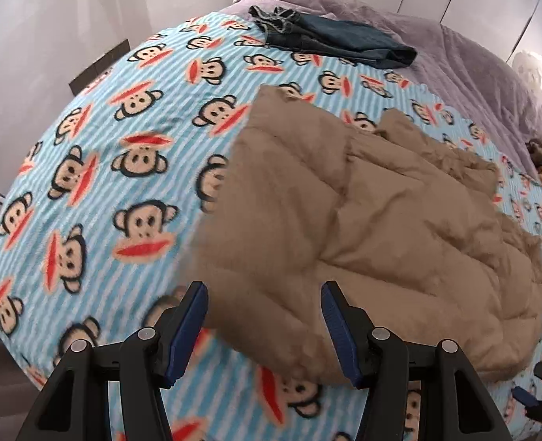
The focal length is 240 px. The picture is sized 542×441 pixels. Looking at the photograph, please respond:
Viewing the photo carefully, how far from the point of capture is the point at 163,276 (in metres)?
0.223

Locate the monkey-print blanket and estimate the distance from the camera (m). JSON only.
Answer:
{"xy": [104, 159], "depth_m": 0.266}

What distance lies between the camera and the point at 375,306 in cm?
17.9

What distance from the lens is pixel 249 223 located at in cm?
18.3

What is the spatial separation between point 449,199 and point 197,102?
1.179 ft

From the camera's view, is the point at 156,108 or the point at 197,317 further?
the point at 156,108

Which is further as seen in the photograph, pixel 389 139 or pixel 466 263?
pixel 389 139

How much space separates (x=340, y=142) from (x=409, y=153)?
0.262 feet

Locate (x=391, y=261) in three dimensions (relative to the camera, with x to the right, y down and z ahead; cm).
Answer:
(10.4, 3.5, 19.0)

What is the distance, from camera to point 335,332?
0.086 metres

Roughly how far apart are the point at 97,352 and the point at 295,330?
0.136 m

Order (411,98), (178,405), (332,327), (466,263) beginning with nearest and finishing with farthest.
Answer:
(332,327) < (178,405) < (466,263) < (411,98)

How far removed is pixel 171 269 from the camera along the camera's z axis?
0.228 meters

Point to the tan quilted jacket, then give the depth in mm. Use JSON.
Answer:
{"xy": [360, 221], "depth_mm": 206}

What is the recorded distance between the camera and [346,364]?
7.0cm

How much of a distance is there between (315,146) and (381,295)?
15.1 centimetres

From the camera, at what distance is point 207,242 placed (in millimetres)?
172

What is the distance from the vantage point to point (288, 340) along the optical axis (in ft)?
0.539

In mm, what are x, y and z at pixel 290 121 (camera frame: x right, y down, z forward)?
(20, -100, 233)
